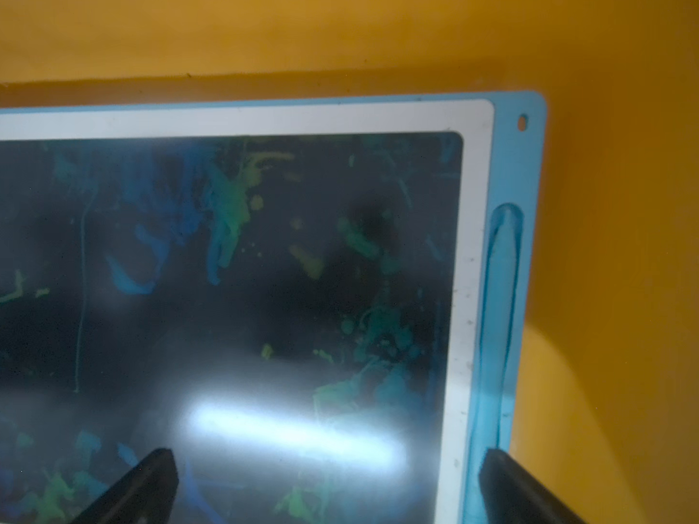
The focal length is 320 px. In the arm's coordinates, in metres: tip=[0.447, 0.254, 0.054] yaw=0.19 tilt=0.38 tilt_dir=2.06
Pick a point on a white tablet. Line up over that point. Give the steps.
White tablet: at (238, 285)
Where the gripper would land: (346, 404)
Gap right in the picture ~ -0.041 m
Gap up in the picture ~ 0.046 m
Picture right, in the arm's axes = (cos(yaw), sin(yaw)) = (cos(0.19), sin(0.19)) = (0.982, 0.189)
Picture up, in the arm's axes = (-sin(yaw), cos(yaw)) = (-0.189, 0.982)
Move = gap right * picture right + gap up * picture up = -0.041 * (0.982, 0.189) + 0.046 * (-0.189, 0.982) = (-0.049, 0.037) m
New position = tip + move = (0.447, 0.254) + (-0.049, 0.037) = (0.398, 0.291) m
Length of the move = sqrt((-0.049)**2 + 0.037**2) = 0.061 m
Lined up to begin with (within 0.02 m)? 0.061 >= 0.02, so no
